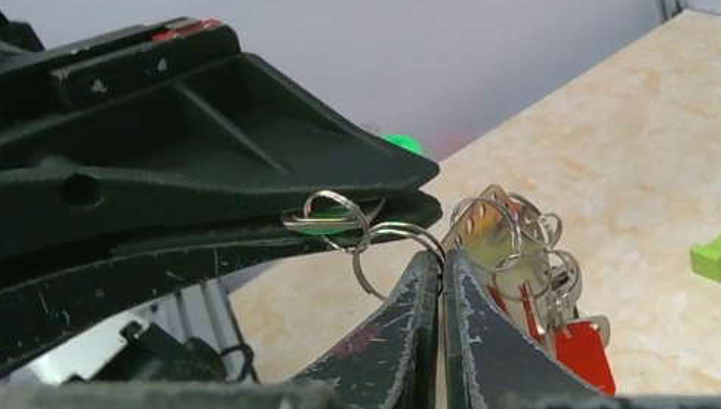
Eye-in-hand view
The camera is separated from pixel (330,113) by 0.179 metres.
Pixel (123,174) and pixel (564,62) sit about 0.792 metres from each other.
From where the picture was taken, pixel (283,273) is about 0.729 metres away.
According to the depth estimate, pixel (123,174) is 0.158 metres from the camera.
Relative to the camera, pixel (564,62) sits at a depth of 0.849 metres.
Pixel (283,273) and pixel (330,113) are 0.563 metres apart.
